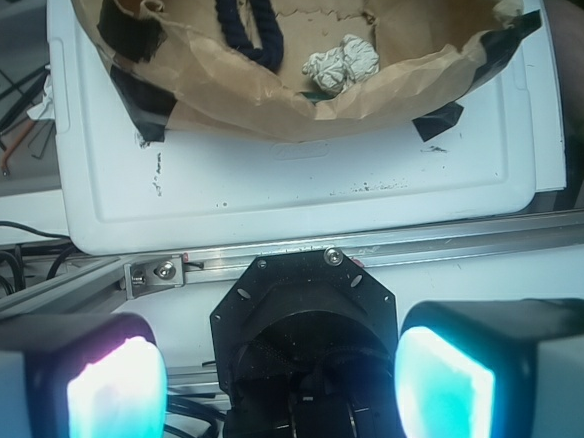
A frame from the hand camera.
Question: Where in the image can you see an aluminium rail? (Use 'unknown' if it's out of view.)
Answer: (443, 235)

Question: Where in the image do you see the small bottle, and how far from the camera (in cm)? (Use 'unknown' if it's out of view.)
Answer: unknown

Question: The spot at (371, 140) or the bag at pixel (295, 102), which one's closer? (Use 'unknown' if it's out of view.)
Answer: the bag at pixel (295, 102)

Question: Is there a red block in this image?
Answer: no

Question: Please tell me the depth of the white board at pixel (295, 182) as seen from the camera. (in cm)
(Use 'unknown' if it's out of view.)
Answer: 29.6 cm

